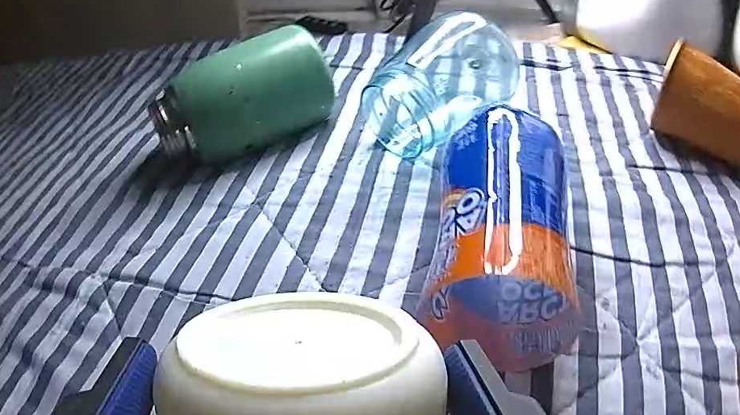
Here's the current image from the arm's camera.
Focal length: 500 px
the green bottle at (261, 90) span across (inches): 2.9
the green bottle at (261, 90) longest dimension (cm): 12.3
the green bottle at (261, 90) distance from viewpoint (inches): 12.7
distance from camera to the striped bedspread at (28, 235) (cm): 32.9
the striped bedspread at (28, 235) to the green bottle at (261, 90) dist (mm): 199
